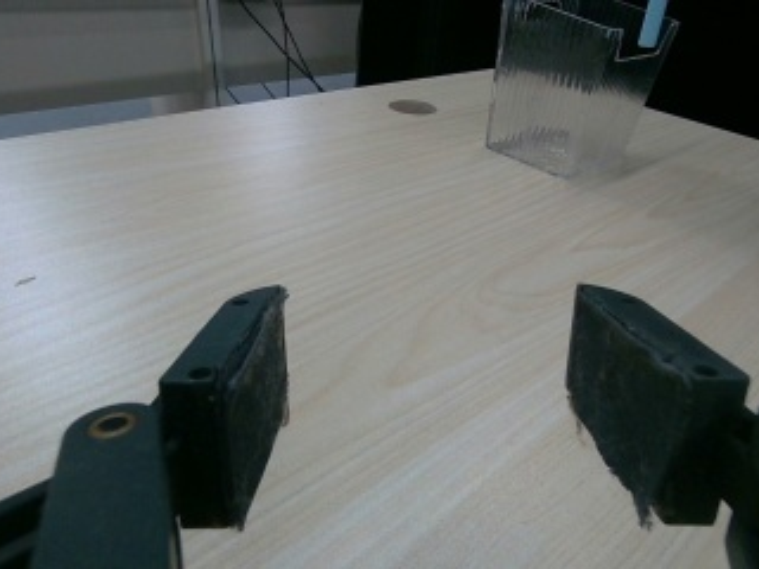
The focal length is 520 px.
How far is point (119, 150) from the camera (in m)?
0.364
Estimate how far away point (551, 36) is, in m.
0.352
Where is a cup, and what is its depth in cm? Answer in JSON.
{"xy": [575, 91], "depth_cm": 35.7}
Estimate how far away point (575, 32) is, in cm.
33.9
